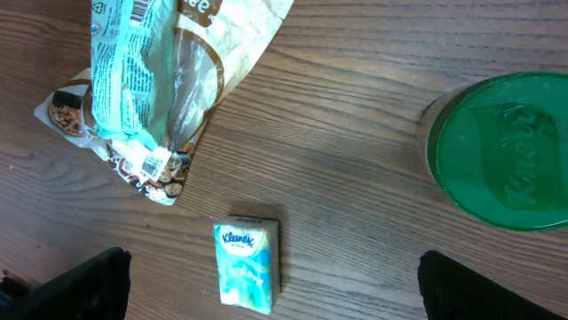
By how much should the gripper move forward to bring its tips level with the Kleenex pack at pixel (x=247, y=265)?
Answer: About 4.2 inches along the axis.
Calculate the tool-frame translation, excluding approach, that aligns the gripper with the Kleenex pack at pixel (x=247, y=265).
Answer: In the end effector's frame, pointing the fingers straight at the Kleenex pack at pixel (x=247, y=265) calls for a shift of 1.1 inches left and 4.2 inches down.
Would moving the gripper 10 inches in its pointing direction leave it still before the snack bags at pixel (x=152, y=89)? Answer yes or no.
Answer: No
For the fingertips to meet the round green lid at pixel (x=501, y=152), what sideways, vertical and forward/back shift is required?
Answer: Go 3.6 inches right, 1.0 inches up and 1.4 inches forward.
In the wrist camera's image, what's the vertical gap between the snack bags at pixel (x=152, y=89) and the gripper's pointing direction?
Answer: The snack bags at pixel (x=152, y=89) are 1.2 inches up.
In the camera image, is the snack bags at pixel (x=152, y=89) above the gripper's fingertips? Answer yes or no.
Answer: Yes.
